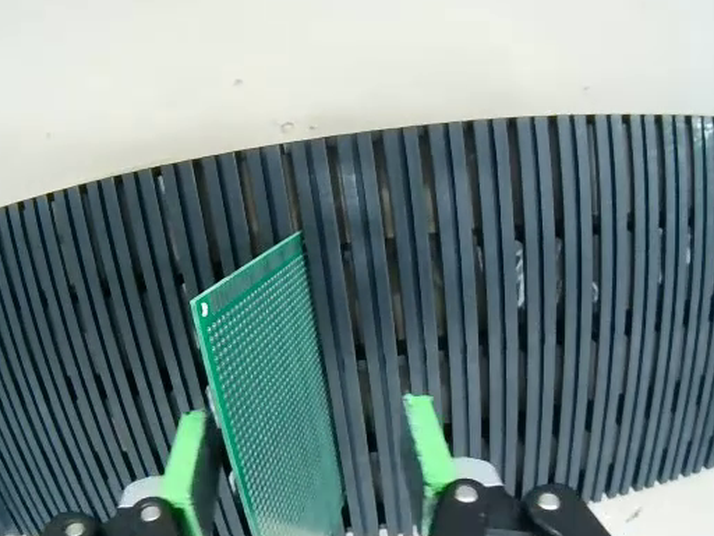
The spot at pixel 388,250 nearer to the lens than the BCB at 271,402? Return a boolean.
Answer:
False
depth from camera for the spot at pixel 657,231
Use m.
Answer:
0.180
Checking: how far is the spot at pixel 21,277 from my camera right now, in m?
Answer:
0.182
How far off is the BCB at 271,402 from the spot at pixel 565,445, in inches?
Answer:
5.4
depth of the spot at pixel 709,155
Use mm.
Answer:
172
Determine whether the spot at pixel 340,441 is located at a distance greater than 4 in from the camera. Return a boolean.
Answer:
True
